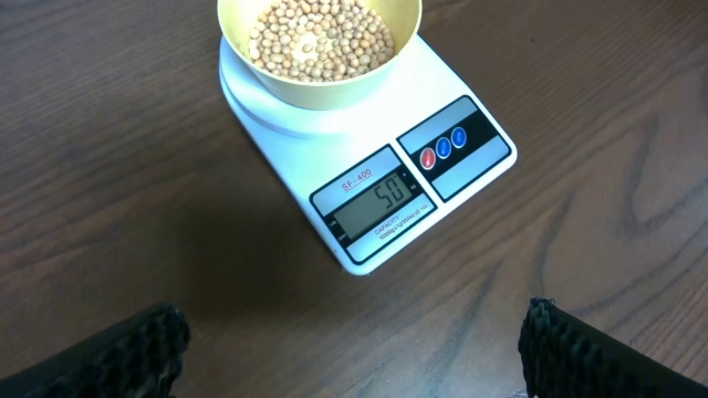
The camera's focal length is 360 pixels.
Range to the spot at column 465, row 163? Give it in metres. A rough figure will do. 0.25 metres
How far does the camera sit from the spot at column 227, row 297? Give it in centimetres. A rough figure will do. 23 centimetres
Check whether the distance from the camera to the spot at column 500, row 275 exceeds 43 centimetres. no
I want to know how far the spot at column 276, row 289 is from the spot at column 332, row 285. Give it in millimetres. 36 millimetres
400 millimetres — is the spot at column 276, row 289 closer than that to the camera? yes
